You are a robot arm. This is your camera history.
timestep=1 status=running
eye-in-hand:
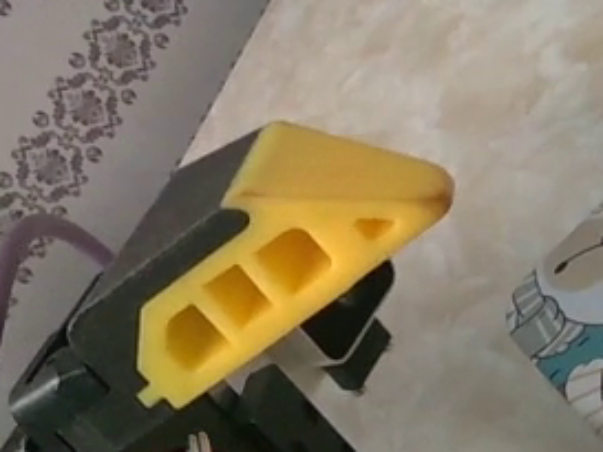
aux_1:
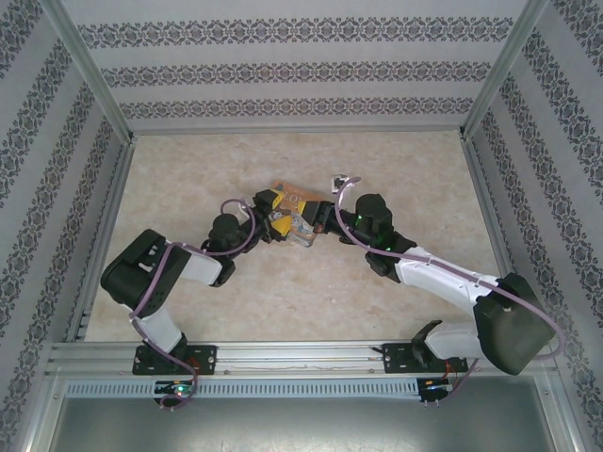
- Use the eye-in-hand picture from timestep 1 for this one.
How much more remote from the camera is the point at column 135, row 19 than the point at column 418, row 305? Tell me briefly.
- Roughly 317 mm.
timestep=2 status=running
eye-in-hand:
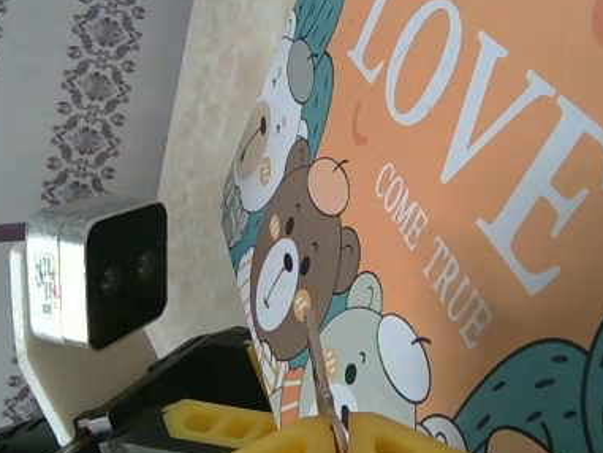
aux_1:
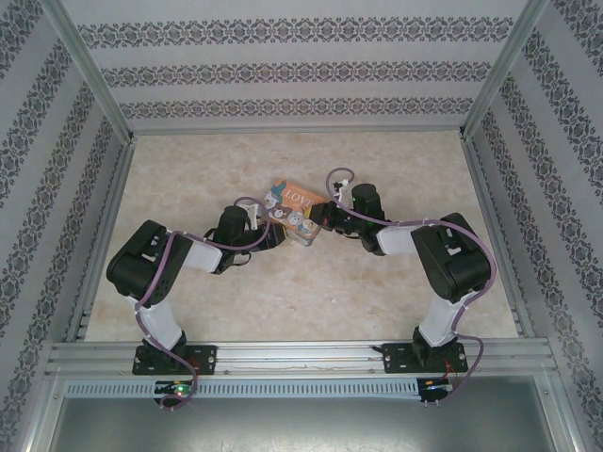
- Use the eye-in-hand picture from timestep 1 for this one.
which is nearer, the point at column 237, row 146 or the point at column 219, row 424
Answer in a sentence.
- The point at column 237, row 146 is nearer.
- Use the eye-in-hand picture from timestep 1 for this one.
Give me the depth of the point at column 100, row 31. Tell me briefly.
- Maybe 727 mm.
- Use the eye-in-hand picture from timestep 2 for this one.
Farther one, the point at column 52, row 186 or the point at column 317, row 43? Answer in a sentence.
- The point at column 52, row 186 is further away.
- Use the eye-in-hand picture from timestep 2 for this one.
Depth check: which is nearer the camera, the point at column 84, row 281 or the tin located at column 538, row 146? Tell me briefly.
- The tin located at column 538, row 146, it seems.
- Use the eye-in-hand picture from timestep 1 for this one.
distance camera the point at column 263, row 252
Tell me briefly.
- About 154 mm from the camera.
